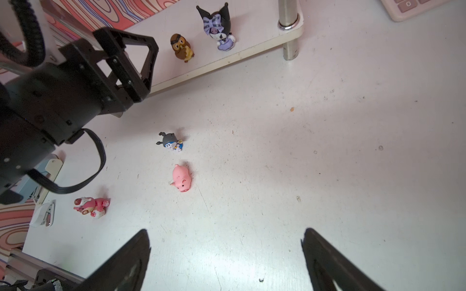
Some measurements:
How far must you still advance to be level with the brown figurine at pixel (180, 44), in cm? 26.9 centimeters
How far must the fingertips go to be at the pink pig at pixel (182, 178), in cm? 22.8 centimeters
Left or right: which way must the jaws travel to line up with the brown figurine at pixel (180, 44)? Left
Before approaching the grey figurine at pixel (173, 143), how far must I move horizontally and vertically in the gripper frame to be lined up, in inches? 4.2 inches left, then 2.3 inches down
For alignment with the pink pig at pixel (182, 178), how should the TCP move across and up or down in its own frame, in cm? 8.3 centimeters left, then 10.2 centimeters down
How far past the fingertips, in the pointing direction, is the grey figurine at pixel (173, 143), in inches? 9.2 inches
